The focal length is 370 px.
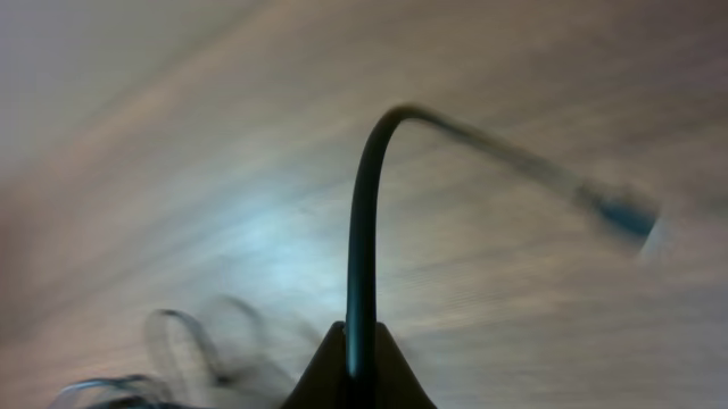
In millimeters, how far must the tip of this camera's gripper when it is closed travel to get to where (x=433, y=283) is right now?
244

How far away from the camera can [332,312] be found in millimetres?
367

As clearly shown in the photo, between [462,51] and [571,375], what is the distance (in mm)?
281

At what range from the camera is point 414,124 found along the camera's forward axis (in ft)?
1.131

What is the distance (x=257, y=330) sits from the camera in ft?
1.329

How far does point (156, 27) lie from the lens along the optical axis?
0.409 metres

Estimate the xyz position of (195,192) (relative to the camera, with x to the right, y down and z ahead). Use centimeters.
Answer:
(-20.7, -1.4, 46.2)

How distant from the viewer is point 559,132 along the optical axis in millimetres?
293

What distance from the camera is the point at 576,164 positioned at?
286 mm

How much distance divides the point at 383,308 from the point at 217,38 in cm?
37.4

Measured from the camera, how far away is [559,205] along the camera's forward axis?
0.289 metres

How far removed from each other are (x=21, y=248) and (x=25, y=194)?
0.306ft

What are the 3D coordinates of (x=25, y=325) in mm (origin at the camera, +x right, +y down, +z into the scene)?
(-557, 203, 609)

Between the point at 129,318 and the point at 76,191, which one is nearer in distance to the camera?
the point at 129,318

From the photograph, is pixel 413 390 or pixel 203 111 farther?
pixel 203 111

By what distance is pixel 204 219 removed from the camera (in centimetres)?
45.2

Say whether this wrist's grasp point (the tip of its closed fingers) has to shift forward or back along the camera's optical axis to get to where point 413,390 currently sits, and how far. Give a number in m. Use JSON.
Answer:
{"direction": "back", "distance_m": 0.035}

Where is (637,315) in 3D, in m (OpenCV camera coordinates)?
(0.200, 0.081, 0.263)

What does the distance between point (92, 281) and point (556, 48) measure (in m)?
0.652

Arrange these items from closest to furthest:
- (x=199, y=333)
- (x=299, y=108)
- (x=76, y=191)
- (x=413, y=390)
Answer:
(x=413, y=390)
(x=299, y=108)
(x=199, y=333)
(x=76, y=191)

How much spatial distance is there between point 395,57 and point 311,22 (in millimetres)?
114

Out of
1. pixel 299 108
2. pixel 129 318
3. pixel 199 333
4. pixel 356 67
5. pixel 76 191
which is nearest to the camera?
pixel 356 67

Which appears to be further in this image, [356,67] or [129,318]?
[129,318]

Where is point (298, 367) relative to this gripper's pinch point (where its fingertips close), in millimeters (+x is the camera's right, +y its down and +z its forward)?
(-63, 135, 285)

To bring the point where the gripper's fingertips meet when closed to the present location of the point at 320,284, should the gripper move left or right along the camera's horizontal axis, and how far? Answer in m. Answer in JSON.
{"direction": "left", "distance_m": 0.041}

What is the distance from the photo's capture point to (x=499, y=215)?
1.008 ft

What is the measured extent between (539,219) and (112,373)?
22.75 inches
